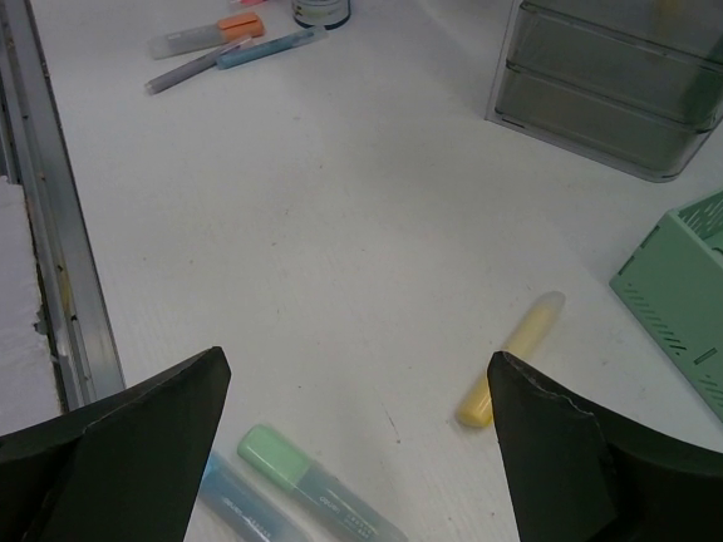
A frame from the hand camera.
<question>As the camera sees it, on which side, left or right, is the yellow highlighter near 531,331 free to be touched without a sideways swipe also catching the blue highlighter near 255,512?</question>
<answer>Right.</answer>
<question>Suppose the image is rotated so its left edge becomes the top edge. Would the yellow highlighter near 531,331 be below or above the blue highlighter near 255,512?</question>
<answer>Below.</answer>
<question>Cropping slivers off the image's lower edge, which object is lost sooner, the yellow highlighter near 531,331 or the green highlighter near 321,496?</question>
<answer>The green highlighter.</answer>
